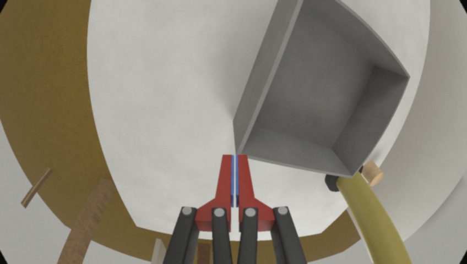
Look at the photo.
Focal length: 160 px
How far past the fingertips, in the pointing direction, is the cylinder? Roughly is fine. 3 inches
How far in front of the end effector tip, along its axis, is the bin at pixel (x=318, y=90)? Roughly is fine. 4 inches
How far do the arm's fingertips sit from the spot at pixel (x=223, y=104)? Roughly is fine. 4 inches
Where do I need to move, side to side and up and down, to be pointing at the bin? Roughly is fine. 4 inches right / 1 inch up
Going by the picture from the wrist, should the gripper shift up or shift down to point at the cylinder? down
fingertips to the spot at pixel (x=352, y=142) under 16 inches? yes
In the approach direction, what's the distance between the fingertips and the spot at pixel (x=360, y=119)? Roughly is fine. 3 inches
